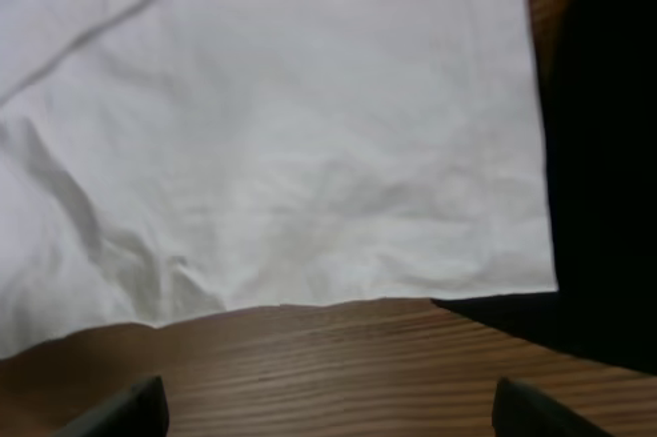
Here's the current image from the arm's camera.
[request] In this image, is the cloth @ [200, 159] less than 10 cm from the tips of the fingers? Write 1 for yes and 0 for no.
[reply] 0
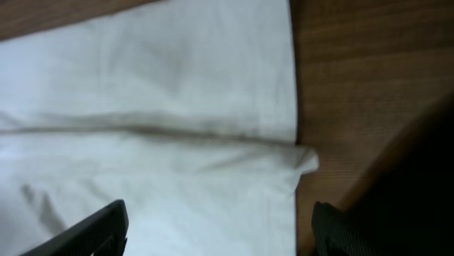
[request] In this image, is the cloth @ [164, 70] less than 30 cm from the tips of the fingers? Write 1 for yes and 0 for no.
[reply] 1
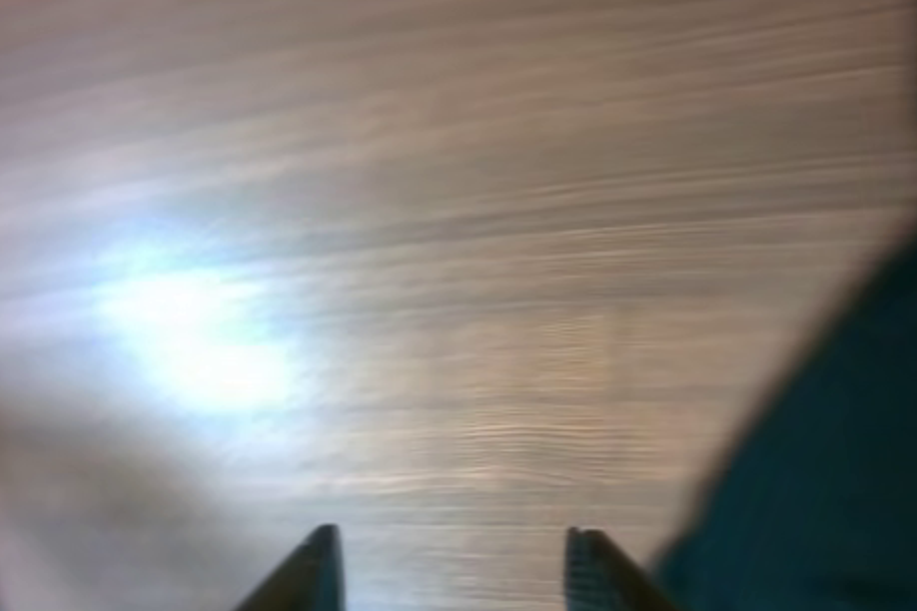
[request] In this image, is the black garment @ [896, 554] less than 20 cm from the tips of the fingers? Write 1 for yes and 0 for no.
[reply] 0
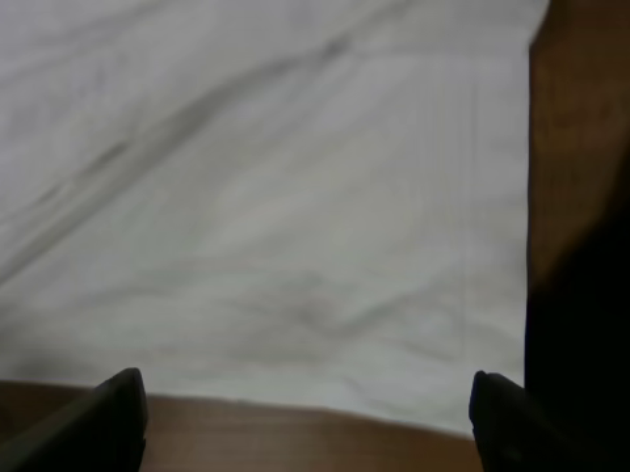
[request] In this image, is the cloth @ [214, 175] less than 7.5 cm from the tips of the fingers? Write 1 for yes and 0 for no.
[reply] 0
